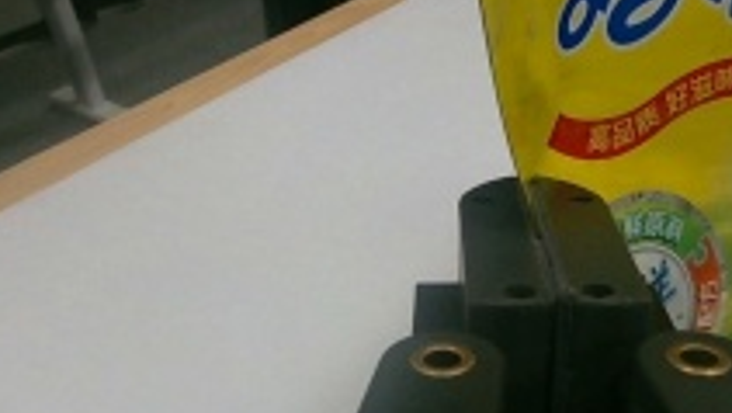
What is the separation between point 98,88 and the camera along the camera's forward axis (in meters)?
1.905

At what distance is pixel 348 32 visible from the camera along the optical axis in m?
0.593

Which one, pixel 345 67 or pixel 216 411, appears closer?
pixel 216 411

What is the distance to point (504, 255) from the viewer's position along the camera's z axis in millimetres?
97

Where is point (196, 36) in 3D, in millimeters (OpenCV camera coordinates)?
(-484, -492, 2342)

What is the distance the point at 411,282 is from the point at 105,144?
257 mm

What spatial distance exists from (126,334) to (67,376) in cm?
2.9

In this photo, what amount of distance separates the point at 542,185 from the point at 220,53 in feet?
7.197

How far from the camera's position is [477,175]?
0.414 meters

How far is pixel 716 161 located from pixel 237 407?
0.218 meters

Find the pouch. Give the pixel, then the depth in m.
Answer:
(730, 19), 0.117 m

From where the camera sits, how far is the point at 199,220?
15.92 inches

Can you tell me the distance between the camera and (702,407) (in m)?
0.064

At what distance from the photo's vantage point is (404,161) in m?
0.433

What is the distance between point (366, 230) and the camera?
15.05 inches

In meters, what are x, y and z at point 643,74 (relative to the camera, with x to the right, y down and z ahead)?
(0.045, -0.022, 0.120)

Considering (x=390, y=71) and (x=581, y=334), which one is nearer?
(x=581, y=334)

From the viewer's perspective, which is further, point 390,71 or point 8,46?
point 8,46
